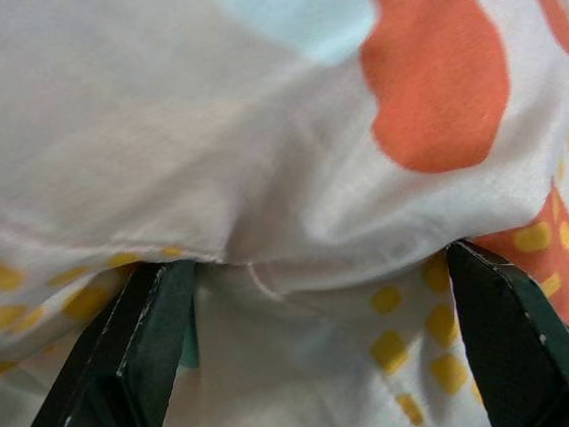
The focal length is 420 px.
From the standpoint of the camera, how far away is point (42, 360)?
8.8 centimetres

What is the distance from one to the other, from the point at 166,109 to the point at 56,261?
33 millimetres

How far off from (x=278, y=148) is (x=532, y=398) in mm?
64

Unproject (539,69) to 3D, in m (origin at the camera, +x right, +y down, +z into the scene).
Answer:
(0.064, -0.036, 0.100)

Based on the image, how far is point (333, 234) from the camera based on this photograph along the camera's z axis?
0.275ft

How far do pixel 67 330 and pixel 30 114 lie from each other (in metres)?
0.046

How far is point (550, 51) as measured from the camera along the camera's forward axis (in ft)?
0.343

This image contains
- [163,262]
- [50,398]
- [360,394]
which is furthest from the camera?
[360,394]

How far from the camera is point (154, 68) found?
0.213 feet

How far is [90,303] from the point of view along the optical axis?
83mm

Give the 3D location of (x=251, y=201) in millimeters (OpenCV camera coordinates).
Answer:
(-7, -2, 83)

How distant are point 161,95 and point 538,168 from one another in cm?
8.2

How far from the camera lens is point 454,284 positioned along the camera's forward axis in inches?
3.84

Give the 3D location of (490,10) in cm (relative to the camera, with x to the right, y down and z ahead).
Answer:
(4.5, -4.5, 8.9)

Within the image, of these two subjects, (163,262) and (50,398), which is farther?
(163,262)

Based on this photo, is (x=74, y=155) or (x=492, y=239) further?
(x=492, y=239)

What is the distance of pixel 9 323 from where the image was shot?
0.249ft

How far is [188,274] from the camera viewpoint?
0.095m

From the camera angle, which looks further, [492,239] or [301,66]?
[492,239]

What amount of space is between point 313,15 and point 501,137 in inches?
2.03

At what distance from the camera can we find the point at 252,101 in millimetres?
71

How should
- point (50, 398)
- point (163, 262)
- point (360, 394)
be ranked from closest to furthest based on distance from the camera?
point (50, 398) → point (163, 262) → point (360, 394)

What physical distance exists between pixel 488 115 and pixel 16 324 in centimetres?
10.4
